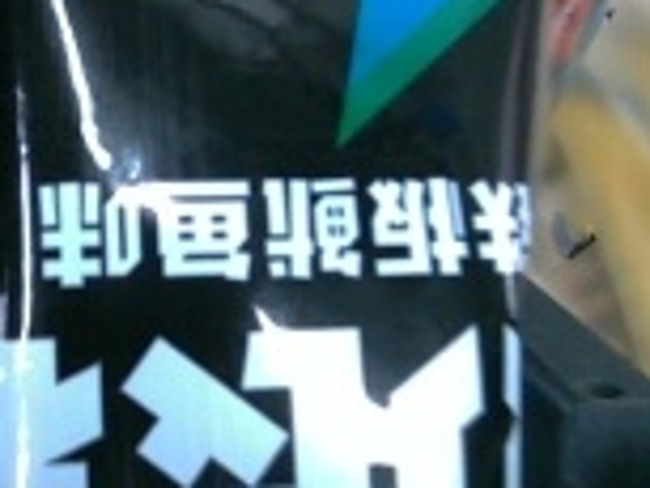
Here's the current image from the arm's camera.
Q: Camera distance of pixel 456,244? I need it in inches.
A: 2.9 in
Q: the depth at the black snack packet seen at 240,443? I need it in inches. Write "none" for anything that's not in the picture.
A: 2.7 in
